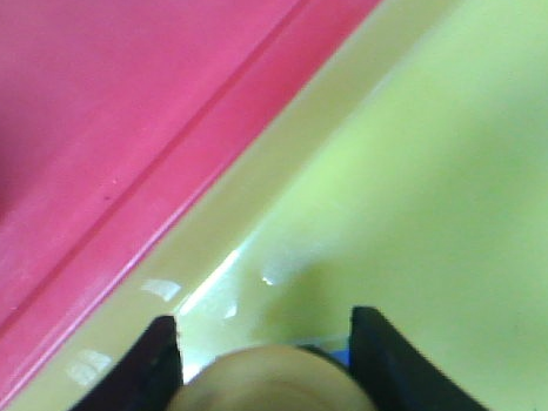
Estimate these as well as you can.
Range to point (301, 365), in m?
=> 0.096 meters
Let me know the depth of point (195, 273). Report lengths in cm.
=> 17.3 centimeters
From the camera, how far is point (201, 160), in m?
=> 0.147 meters
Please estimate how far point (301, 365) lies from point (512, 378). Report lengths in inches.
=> 3.7 inches
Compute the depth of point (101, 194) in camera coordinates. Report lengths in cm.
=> 17.7 centimeters
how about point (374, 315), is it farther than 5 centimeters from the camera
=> yep
